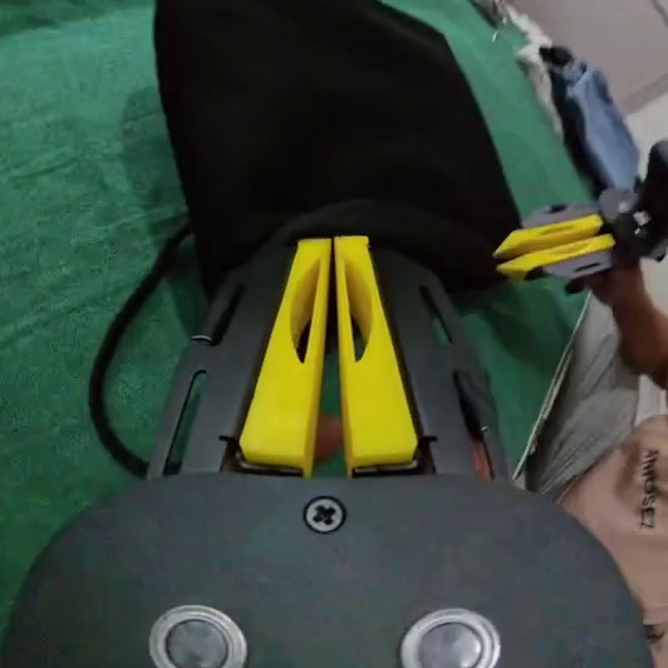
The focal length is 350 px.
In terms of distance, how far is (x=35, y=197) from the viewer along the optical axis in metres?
0.166

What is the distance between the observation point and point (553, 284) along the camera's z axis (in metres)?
0.488

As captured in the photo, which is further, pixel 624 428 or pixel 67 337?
pixel 624 428

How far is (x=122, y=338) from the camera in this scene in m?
0.194

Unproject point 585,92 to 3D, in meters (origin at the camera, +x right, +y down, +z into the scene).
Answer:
(0.690, -0.598, 0.641)

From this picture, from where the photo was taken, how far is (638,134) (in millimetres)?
1695

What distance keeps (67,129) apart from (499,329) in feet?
1.505

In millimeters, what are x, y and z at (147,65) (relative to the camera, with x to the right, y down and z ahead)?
(-160, -211, 209)

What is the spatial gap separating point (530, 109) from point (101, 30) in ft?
2.676

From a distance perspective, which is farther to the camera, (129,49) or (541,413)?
(541,413)

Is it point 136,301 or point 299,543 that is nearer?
point 299,543

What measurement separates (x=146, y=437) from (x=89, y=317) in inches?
3.10

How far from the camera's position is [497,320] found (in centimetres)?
38.9

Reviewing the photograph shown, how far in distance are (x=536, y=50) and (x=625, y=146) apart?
1.386 feet

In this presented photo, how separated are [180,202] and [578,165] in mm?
936

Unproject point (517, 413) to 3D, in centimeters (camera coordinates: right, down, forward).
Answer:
(21.5, 10.3, 39.0)

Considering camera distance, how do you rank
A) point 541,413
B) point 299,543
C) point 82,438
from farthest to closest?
point 541,413 → point 82,438 → point 299,543

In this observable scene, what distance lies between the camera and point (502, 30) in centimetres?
66.1

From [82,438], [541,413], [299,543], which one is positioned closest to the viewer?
[299,543]

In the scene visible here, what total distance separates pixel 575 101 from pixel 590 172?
0.620ft

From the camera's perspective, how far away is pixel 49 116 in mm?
168

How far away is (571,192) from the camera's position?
2.052 ft

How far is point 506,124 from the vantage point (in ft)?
1.661
